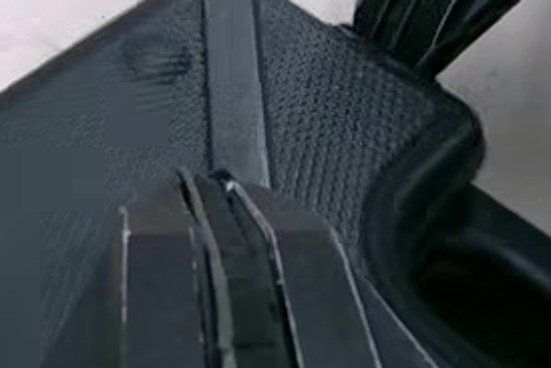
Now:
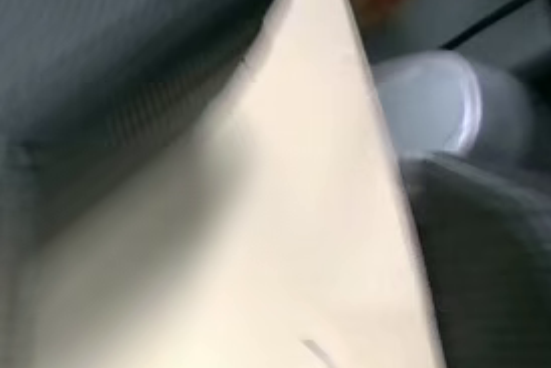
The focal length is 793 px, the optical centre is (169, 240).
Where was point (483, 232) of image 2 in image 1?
on the gripper
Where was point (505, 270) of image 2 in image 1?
on the gripper
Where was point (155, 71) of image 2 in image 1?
moved
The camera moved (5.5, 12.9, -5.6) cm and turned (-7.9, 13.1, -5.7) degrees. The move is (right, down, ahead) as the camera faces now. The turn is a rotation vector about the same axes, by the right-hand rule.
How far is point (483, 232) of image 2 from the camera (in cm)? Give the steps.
Same point in image 1: it moves with the camera, so can't triangulate
Depth by eye: about 7.8 cm
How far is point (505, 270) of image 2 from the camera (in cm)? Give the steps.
Same point in image 1: it moves with the camera, so can't triangulate
Depth by eye: about 7.3 cm
